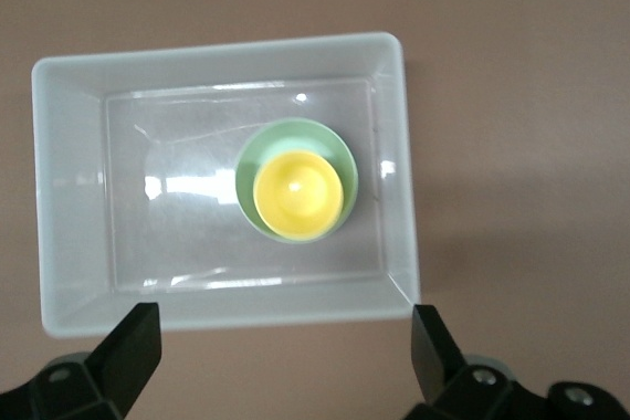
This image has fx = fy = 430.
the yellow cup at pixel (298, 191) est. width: 74 mm
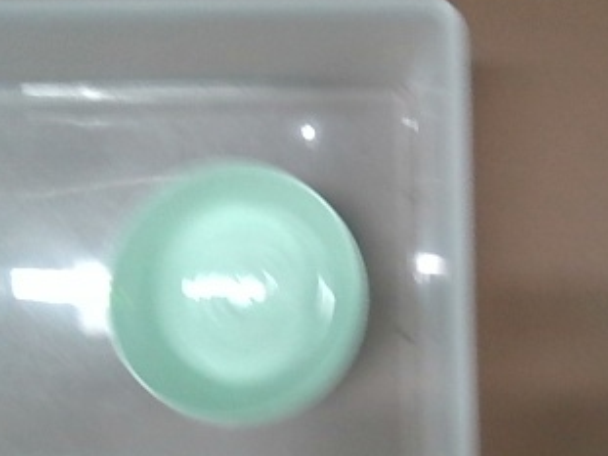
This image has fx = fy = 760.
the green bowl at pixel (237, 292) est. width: 122 mm
